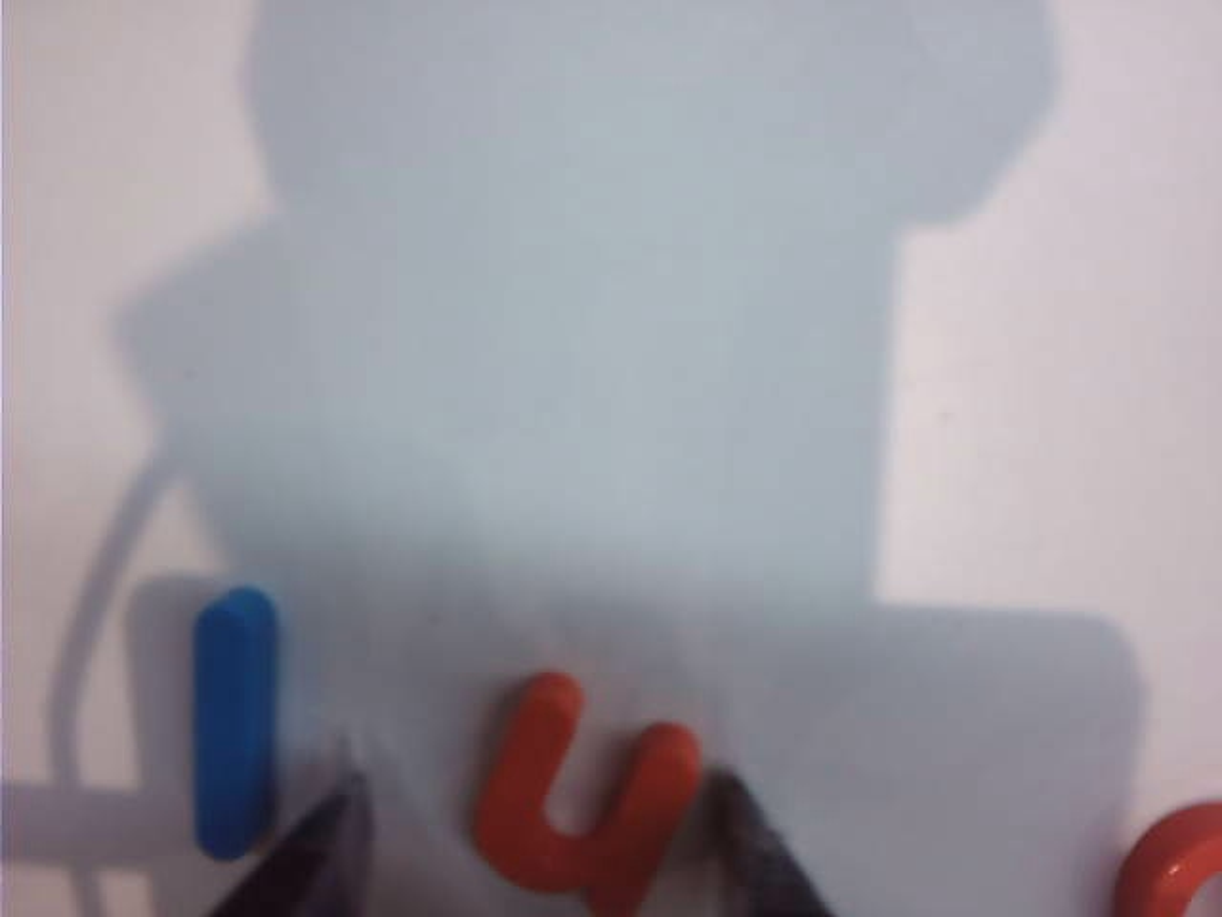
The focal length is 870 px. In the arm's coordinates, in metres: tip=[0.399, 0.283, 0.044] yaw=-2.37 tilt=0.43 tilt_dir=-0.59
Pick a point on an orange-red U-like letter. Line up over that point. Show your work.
Orange-red U-like letter: pixel (613, 860)
Spot straight below the gripper: (541, 792)
Gap right in the picture ≈ 0.009 m
Gap up in the picture ≈ -0.008 m
Picture right, in the arm's axes = (cos(yaw), sin(yaw)) = (cos(-2.37), sin(-2.37)) = (-0.717, -0.697)
Picture up, in the arm's axes = (-sin(yaw), cos(yaw)) = (0.697, -0.717)
Move = gap right × picture right + gap up × picture up = 0.009 × (-0.717, -0.697) + (-0.008) × (0.697, -0.717) = (-0.012, -0.001) m
New position = tip + move = (0.399, 0.283) + (-0.012, -0.001) = (0.387, 0.282) m
Length of the move = √((-0.012)² + (-0.001)²) = 0.012 m
Lined up before moving (within 0.02 m)? 0.012 < 0.02, so yes
